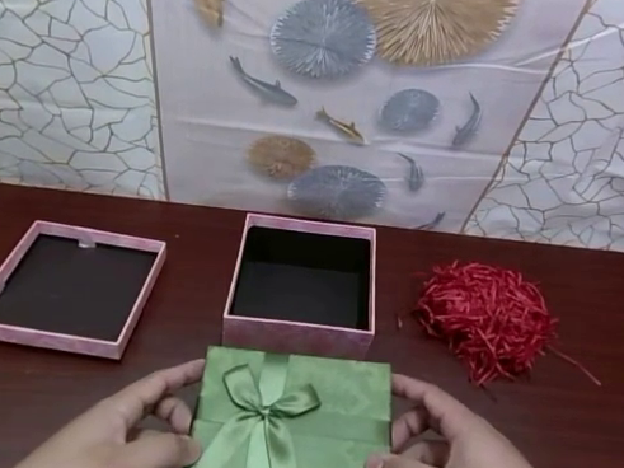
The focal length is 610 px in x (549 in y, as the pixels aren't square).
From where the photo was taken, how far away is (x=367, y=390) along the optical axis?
0.505 meters

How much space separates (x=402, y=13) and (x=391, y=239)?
41.6 cm

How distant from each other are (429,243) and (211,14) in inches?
18.64

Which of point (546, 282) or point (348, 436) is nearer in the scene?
point (348, 436)

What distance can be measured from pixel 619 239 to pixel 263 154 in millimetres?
500

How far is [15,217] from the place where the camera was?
79.3 cm

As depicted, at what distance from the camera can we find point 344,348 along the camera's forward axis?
627 millimetres

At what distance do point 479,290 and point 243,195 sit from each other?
0.314 meters

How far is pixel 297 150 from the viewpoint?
0.700 m

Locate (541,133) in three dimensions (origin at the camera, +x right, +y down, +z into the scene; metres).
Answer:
(0.253, -0.122, 0.653)

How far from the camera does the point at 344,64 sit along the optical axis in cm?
58.6

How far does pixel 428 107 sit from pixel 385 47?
9.8 centimetres

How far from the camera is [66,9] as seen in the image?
559 millimetres

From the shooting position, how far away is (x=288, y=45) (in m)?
0.573

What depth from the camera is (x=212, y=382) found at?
1.621ft

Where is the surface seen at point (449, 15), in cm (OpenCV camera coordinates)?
(12.5, -21.9, 53.0)

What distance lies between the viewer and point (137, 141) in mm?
713

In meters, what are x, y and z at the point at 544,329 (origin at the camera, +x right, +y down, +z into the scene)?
(0.258, 0.116, 0.685)

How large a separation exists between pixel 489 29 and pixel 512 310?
336 millimetres
